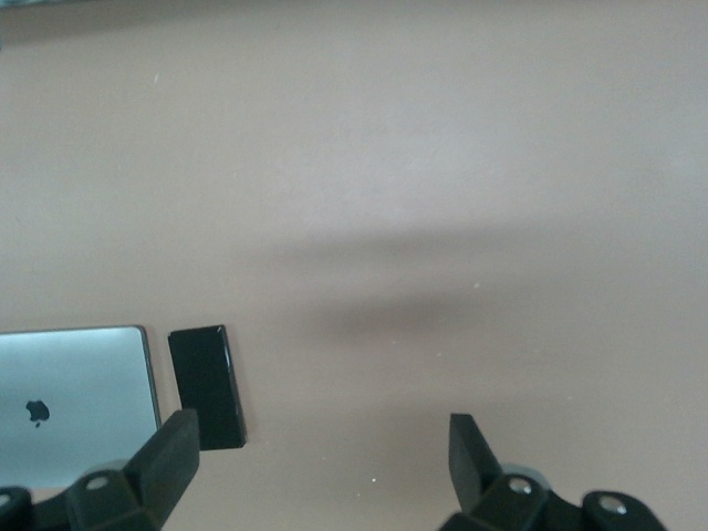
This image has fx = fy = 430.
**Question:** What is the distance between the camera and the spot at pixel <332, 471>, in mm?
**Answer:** about 539 millimetres

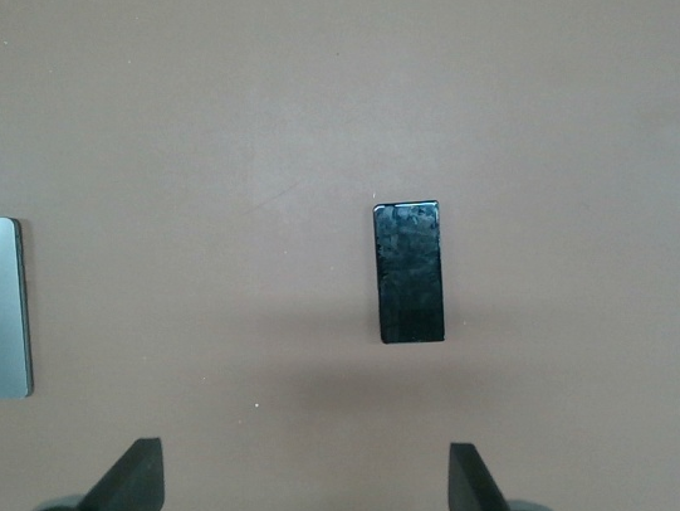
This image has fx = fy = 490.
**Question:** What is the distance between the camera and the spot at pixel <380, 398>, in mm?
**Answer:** about 558 millimetres

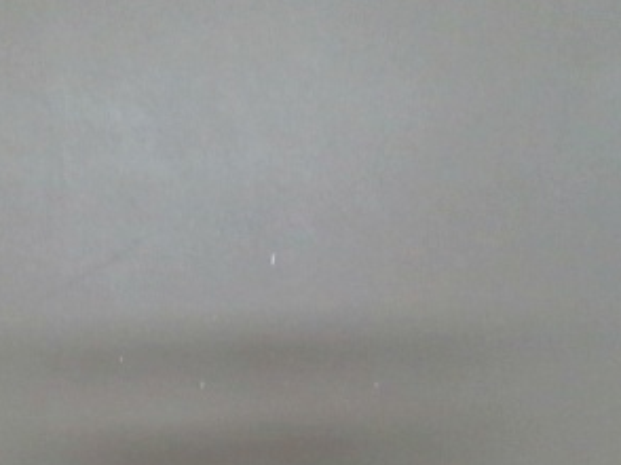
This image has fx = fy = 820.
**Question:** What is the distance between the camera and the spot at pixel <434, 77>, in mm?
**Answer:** about 541 millimetres

